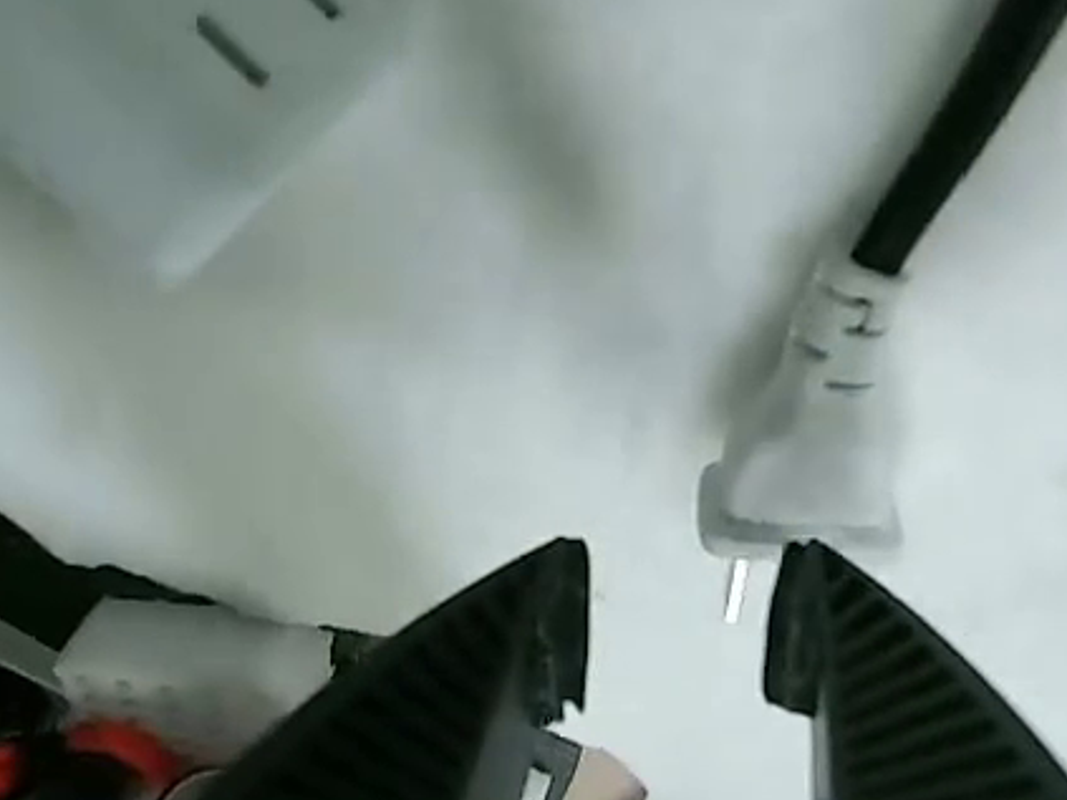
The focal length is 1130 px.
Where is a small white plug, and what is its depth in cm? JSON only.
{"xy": [810, 452], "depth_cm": 13.4}
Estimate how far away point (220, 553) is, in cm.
19.8
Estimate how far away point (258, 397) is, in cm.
16.4
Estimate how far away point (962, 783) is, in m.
0.09
